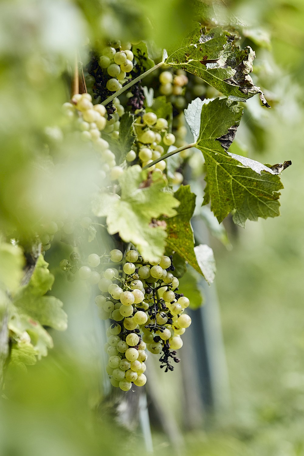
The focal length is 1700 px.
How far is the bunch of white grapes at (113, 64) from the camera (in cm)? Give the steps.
Edges: (115, 42), (115, 91)
Real span ≈ 5.4 cm
Span in pixels = 91 − 42 = 49 px
Depth = focal length × real span / span in pixels = 1700 × 5.4 / 49 = 187.3 cm
